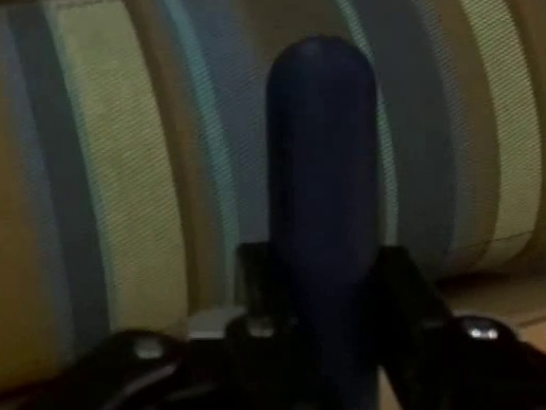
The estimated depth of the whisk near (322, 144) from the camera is 15.8 centimetres.
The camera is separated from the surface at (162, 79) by 23.2 centimetres.
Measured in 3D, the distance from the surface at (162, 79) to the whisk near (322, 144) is 9.0 centimetres.
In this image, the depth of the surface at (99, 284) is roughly 22.8 centimetres.
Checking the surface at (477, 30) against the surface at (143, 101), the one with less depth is the surface at (143, 101).
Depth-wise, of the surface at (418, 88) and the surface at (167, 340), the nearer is the surface at (167, 340).
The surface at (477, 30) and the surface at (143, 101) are 11.6 centimetres apart.
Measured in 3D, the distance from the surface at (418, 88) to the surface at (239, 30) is 6.1 centimetres.
